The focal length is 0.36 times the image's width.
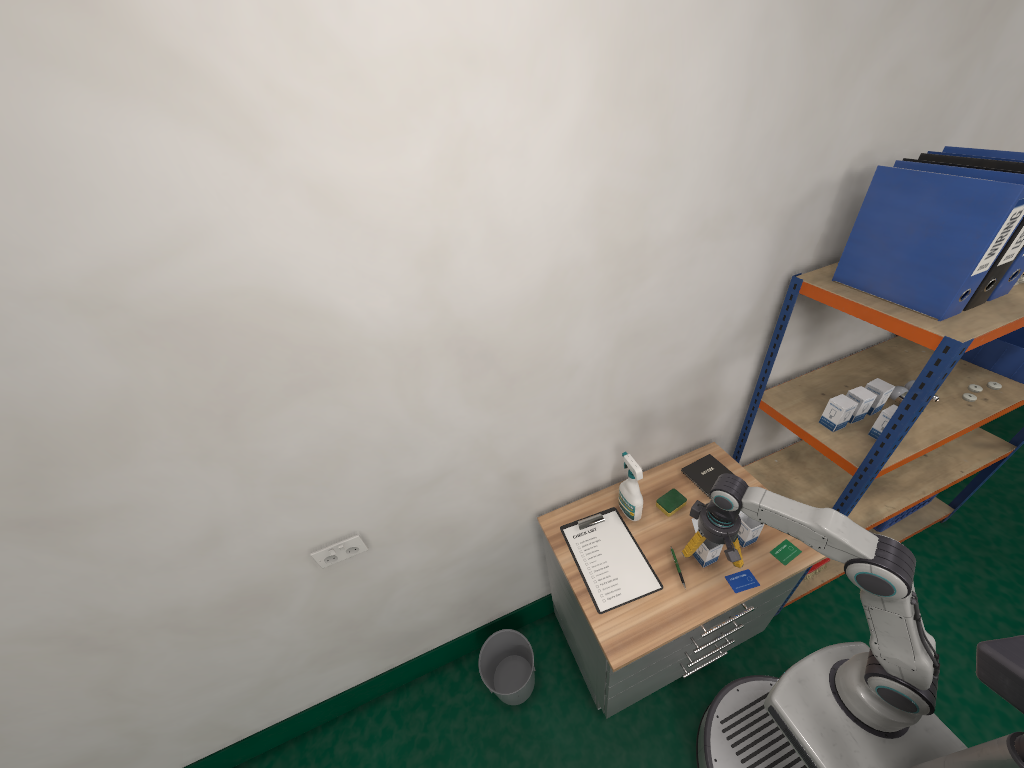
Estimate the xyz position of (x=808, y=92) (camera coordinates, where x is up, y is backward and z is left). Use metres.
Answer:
(0.688, -0.942, -0.700)

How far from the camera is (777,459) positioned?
1.918 m

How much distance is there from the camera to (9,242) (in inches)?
23.61

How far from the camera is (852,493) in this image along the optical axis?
1.319 metres

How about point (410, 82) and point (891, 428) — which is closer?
point (410, 82)

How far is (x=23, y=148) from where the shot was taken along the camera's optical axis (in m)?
0.553

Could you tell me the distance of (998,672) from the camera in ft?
1.523

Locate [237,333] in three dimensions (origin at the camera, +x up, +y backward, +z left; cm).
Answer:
(9.9, -78.5, 54.0)

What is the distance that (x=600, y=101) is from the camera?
788 millimetres

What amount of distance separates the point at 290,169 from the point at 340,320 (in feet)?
0.935

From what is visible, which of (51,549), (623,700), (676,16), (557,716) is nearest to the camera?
(676,16)

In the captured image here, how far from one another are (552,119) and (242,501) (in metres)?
1.137

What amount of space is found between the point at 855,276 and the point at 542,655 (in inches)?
78.58

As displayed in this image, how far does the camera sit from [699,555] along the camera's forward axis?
1.290 m

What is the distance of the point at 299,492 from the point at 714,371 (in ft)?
4.530

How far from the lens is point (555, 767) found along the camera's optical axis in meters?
1.630

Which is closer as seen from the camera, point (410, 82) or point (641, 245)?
point (410, 82)

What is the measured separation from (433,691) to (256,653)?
88.5cm

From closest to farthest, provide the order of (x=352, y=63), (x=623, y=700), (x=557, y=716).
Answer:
(x=352, y=63), (x=623, y=700), (x=557, y=716)

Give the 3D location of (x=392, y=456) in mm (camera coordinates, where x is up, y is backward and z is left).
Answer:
(-201, -1106, 331)

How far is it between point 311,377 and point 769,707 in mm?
1365

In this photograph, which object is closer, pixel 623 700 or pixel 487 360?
pixel 487 360

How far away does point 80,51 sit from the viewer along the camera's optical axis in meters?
0.524
